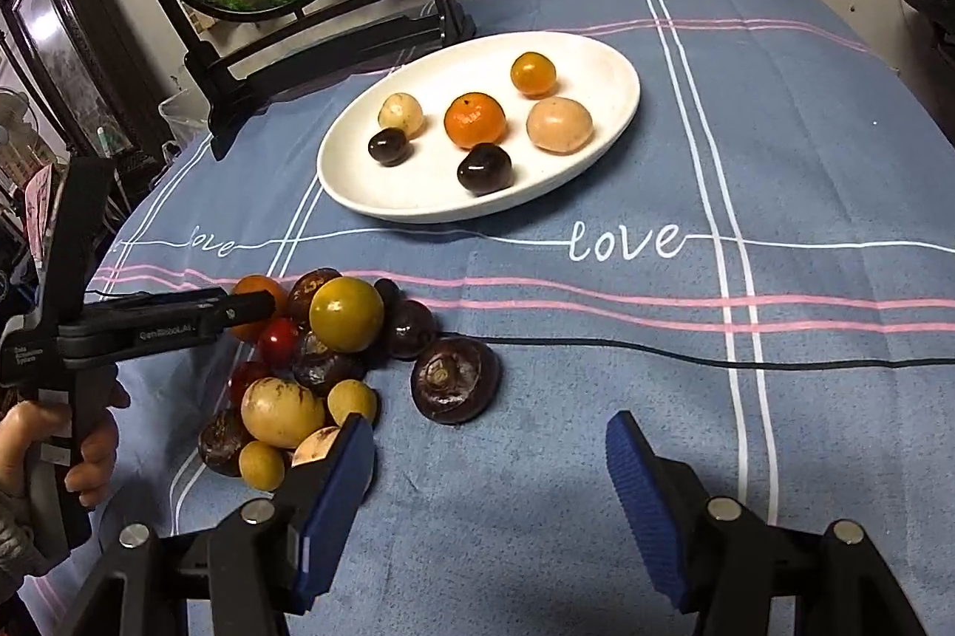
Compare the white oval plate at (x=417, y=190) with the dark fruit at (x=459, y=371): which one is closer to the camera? the dark fruit
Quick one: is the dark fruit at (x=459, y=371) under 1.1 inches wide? no
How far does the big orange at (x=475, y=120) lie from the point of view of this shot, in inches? 11.9 inches
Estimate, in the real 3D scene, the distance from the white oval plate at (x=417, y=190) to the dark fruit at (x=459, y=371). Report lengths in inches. 6.3 inches
